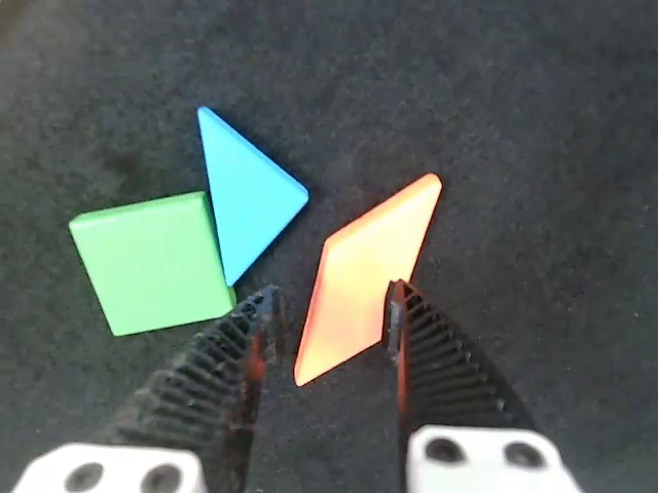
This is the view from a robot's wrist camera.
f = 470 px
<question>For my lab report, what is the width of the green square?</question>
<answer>~3.5 centimeters</answer>
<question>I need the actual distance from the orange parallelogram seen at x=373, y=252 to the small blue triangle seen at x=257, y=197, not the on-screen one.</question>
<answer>~3.6 centimeters</answer>
